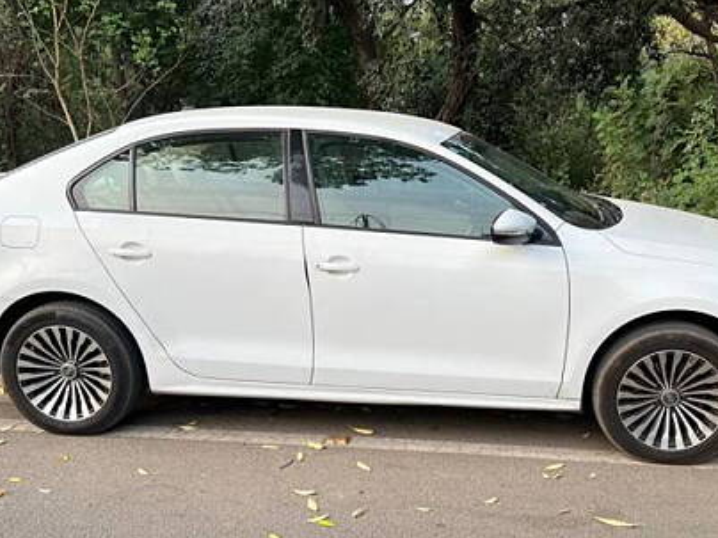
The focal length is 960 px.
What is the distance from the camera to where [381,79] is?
53.3 ft

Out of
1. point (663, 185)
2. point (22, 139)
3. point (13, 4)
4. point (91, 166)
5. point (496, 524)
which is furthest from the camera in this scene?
point (22, 139)

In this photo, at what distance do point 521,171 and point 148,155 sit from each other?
2016 mm

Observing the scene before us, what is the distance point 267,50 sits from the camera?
17.4 m

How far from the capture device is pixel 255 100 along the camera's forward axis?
1747cm

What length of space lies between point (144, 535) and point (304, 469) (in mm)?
942

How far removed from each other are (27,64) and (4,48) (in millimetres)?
402

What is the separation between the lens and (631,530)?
3.92 metres

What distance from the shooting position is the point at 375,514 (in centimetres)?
416

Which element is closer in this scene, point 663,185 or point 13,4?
point 663,185

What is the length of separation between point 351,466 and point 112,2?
1247 cm

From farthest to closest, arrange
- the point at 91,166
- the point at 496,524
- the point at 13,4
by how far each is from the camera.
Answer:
the point at 13,4 → the point at 91,166 → the point at 496,524

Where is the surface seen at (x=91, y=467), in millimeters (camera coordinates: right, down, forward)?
(-1319, 986, 4753)

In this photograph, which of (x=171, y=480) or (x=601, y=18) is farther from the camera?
(x=601, y=18)

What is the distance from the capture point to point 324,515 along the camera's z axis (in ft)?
13.6

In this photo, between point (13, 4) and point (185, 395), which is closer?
point (185, 395)

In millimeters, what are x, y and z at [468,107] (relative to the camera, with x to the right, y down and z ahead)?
(1848, -2715, 16186)

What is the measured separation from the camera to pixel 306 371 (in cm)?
493

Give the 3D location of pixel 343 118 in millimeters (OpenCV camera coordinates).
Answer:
(-76, -798, 5135)

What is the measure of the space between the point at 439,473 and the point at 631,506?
939 mm

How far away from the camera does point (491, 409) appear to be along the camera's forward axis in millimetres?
5296

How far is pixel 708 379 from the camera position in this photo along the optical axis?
453 centimetres

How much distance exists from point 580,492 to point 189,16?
13.3 m
